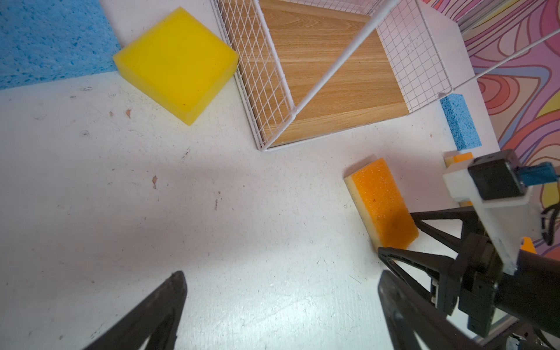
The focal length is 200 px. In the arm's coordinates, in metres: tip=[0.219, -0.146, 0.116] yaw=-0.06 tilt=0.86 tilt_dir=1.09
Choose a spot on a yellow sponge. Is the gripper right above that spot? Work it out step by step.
Yellow sponge: pixel (179, 64)
Spot straight below the gripper: (231, 261)
Error right in the image ≈ -0.065 m
Error up in the image ≈ 0.164 m
Image right, in the arm's axes = (cos(yaw), sin(yaw)) = (cos(-0.06), sin(-0.06)) = (0.998, -0.060)
Image up, in the arm's axes = (-sin(yaw), cos(yaw)) = (0.060, 0.998)
Move = error right * image right + error up * image up = -0.065 * (0.998, -0.060) + 0.164 * (0.060, 0.998) = (-0.055, 0.168) m
Goal = tip + move = (0.219, -0.146) + (-0.055, 0.168) = (0.164, 0.022) m
Length of the move = sqrt((-0.055)^2 + 0.168^2) = 0.177 m
Lined up (within 0.02 m)? 0.177 >= 0.02, so no
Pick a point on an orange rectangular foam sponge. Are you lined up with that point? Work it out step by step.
Orange rectangular foam sponge: pixel (391, 229)
Spot straight below the gripper: (231, 261)
Error right in the image ≈ 0.205 m
Error up in the image ≈ 0.029 m
Image right, in the arm's axes = (cos(yaw), sin(yaw)) = (cos(-0.06), sin(-0.06)) = (0.998, -0.060)
Image up, in the arm's axes = (-sin(yaw), cos(yaw)) = (0.060, 0.998)
Move = error right * image right + error up * image up = 0.205 * (0.998, -0.060) + 0.029 * (0.060, 0.998) = (0.206, 0.017) m
Goal = tip + move = (0.219, -0.146) + (0.206, 0.017) = (0.425, -0.129) m
Length of the move = sqrt(0.206^2 + 0.017^2) = 0.207 m
Lined up (within 0.02 m)? 0.207 >= 0.02, so no
